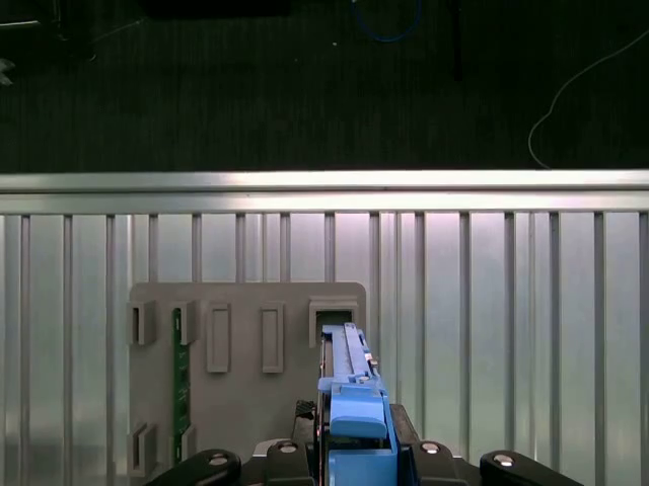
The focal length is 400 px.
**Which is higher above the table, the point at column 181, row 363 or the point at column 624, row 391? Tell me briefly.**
The point at column 181, row 363 is higher.

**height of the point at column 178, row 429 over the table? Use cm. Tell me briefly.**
It's 2.7 centimetres up.

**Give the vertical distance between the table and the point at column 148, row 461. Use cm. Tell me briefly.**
It's 2.4 centimetres up.

